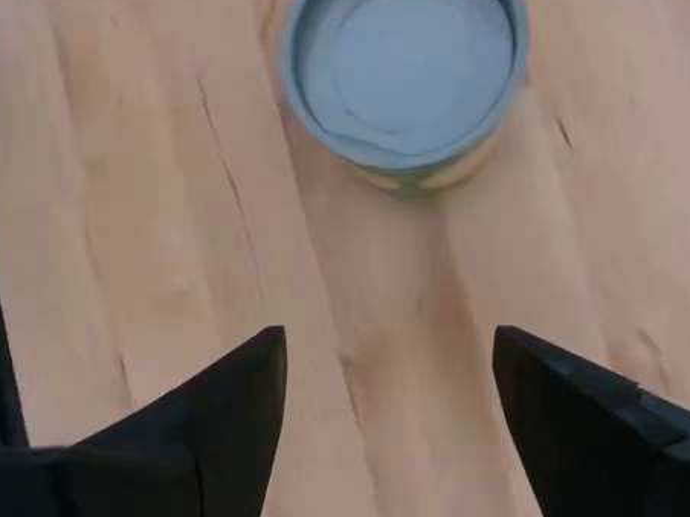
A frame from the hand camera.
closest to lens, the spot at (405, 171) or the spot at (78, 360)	the spot at (405, 171)
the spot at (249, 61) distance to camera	198 mm
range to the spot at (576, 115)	171 mm
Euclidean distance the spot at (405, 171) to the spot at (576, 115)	80 mm
